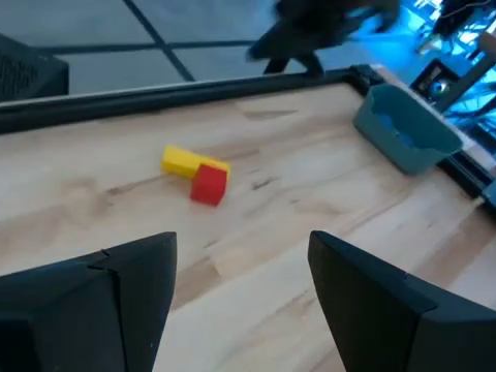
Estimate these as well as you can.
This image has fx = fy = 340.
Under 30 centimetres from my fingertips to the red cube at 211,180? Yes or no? yes
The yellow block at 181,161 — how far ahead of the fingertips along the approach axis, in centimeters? 25.0
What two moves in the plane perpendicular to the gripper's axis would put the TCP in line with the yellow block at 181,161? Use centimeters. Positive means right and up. [-4.5, -3.9]
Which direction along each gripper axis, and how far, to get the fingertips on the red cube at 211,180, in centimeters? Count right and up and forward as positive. [-1.3, -5.1, 22.5]
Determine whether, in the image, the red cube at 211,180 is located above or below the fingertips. above
